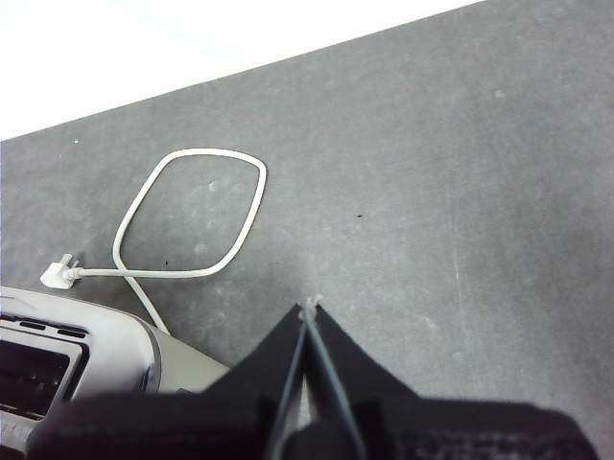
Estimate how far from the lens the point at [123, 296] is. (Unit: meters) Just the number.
0.494
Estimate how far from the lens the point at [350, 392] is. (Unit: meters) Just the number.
0.081
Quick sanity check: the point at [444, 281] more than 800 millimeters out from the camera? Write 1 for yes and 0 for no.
0
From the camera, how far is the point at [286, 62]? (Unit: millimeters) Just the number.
618
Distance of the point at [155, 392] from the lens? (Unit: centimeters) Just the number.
23.5
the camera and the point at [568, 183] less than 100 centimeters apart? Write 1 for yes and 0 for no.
1
